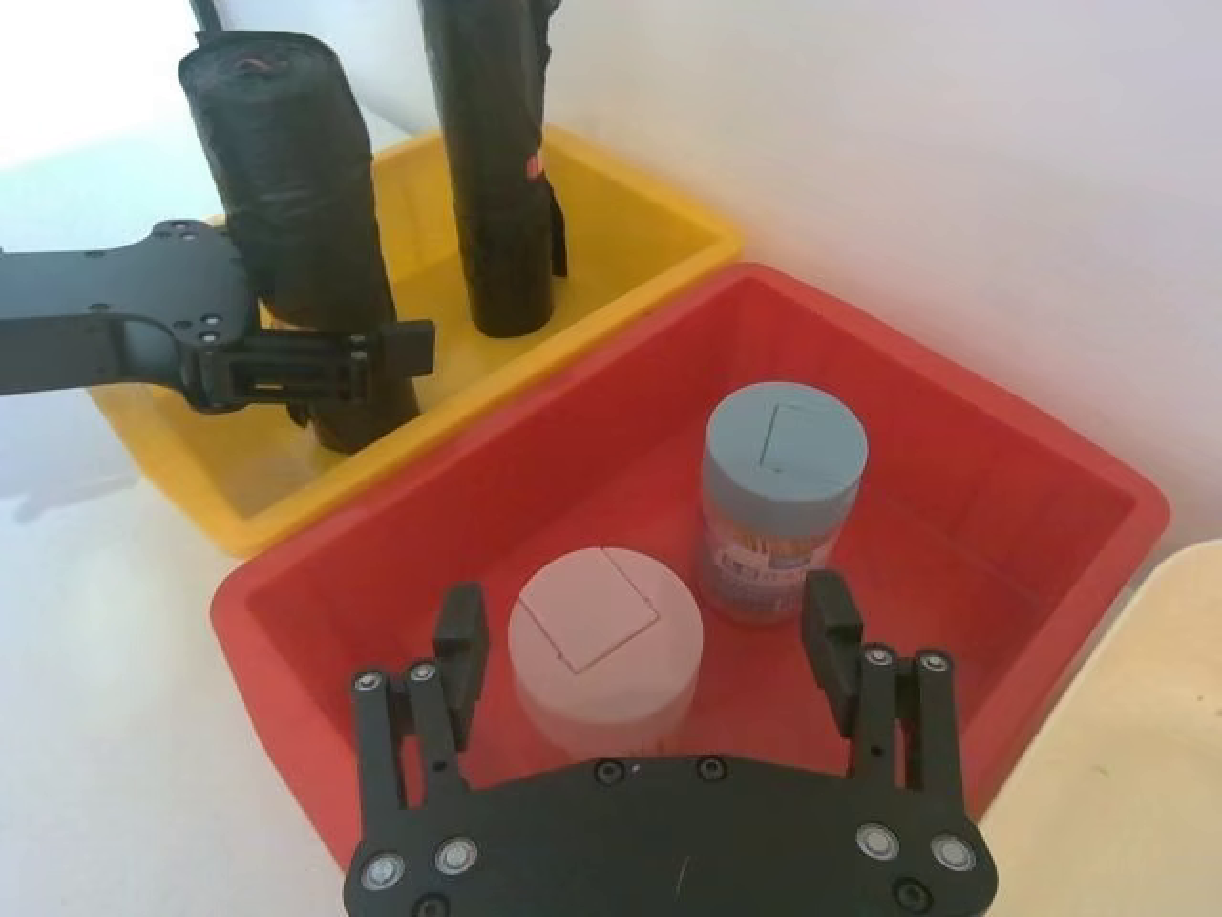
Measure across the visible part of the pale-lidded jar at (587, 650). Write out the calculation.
Actual size ≈ 4.7 cm
Edges: (510, 654), (703, 645)
Apparent size = sqrt((703 - 510)^2 + (654 - 645)^2) = 193 px
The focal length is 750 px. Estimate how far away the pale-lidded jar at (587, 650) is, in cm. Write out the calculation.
Distance from the camera = focal length * actual size / apparent size = 750 * 4.7 / 193 = 18.3 cm
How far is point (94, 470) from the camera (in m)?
0.321
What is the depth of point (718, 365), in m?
0.324
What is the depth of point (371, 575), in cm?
24.2
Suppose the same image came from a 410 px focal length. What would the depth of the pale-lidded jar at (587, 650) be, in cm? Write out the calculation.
Distance from the camera = focal length * actual size / apparent size = 410 * 4.7 / 193 = 10.0 cm
